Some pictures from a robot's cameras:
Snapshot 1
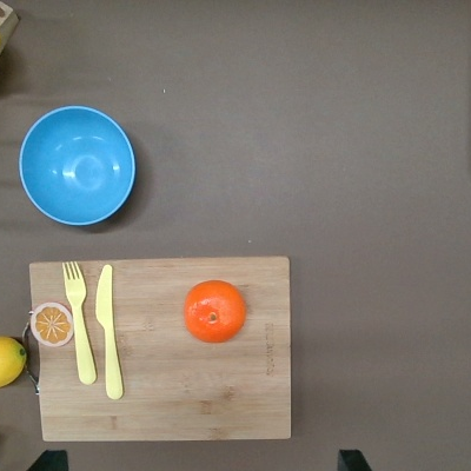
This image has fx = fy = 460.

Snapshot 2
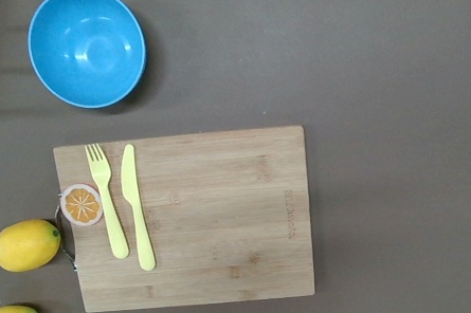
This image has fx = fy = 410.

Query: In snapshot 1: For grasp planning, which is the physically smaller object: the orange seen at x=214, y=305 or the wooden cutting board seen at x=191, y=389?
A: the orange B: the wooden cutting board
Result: A
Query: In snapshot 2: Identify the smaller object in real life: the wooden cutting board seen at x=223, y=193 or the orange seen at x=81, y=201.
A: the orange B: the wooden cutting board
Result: A
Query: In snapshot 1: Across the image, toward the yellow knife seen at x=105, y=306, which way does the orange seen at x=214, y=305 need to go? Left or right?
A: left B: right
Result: A
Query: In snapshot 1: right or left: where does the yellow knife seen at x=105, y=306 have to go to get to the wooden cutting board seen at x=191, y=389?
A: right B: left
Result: A
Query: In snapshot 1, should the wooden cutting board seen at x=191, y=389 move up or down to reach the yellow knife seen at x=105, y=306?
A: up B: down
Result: A
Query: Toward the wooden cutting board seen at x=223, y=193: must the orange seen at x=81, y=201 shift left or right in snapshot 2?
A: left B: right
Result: B
